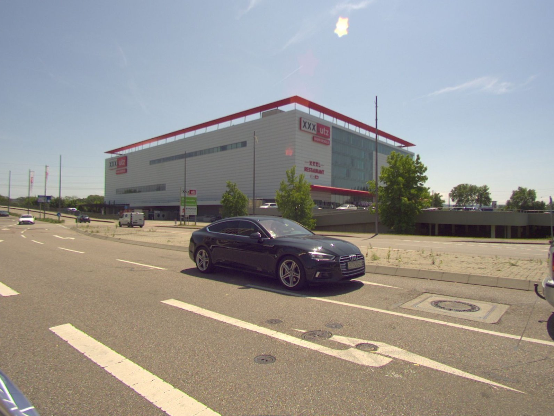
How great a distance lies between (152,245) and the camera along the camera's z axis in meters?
15.5

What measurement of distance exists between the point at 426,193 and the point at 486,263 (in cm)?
2485

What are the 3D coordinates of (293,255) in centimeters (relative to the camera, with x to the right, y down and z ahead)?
(32, 87, 655)

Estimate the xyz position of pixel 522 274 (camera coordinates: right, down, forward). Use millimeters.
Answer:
(4985, 1305, 7075)

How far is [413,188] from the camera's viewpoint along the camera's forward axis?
31.9 metres

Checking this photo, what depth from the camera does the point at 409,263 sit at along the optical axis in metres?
8.68

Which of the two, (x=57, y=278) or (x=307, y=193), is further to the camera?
(x=307, y=193)

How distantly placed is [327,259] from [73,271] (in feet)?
21.5

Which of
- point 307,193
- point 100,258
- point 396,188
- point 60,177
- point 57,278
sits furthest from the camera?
point 60,177

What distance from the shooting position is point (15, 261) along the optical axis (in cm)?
1067

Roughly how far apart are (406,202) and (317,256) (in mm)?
26424

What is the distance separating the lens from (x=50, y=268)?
366 inches

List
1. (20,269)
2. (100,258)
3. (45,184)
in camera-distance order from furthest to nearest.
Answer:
(45,184) → (100,258) → (20,269)

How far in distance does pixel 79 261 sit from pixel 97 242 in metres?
8.61

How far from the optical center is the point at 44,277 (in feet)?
26.0

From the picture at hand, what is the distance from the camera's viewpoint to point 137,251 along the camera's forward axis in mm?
14178

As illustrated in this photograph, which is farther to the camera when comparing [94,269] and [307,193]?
[307,193]

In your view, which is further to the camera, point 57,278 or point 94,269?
point 94,269

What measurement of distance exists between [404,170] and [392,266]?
91.6 feet

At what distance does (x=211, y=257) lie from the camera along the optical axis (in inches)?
328

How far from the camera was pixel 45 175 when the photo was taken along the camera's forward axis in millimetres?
72052

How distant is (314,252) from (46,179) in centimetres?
8195

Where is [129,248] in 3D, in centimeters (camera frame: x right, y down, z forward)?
(-674, 176, 1569)
